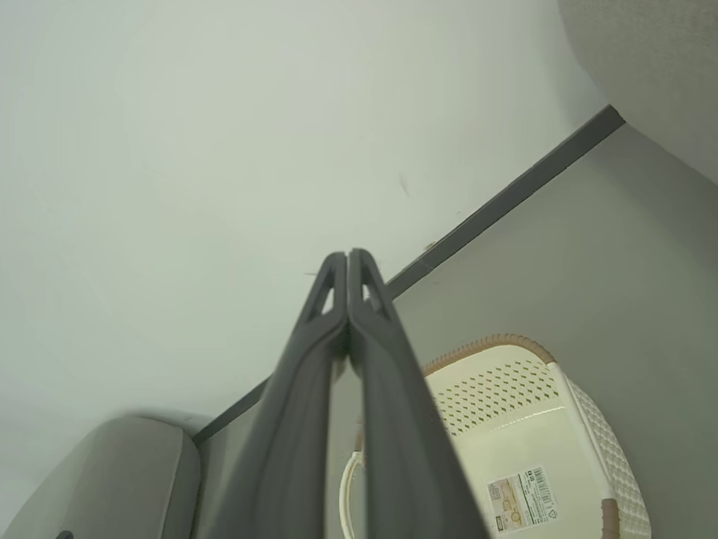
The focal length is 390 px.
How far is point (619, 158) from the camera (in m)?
0.535
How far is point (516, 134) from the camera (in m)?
0.562
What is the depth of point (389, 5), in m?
0.450
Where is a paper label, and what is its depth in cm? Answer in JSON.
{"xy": [522, 493], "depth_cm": 43.6}
